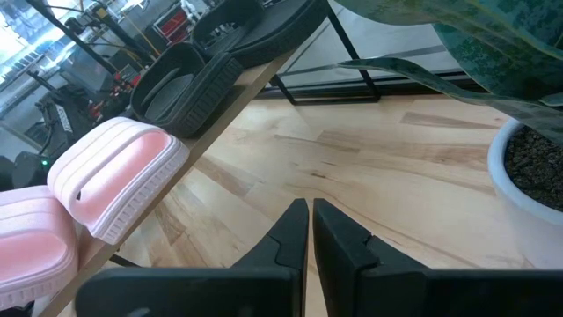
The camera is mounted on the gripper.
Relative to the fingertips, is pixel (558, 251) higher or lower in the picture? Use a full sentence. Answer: Pixel (558, 251) is lower in the picture.
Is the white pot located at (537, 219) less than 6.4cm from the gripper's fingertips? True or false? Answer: false
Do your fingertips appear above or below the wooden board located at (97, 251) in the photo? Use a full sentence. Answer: In the photo, the fingertips are above the wooden board located at (97, 251).
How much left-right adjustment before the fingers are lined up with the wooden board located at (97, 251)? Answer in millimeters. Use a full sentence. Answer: Seen from the wrist camera, the wooden board located at (97, 251) is offset from the fingertips by 174mm left.
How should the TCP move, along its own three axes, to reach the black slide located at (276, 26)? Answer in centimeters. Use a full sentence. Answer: Measured from the fingertips in the gripper's own frame, the black slide located at (276, 26) lies 1.5cm left, 8.0cm up and 20.0cm forward.
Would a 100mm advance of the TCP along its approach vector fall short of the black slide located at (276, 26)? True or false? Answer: true
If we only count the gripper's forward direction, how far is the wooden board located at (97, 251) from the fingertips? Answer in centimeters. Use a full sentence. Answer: Depth-wise, along the approach, the wooden board located at (97, 251) lies in front of the fingers by 11.0cm.
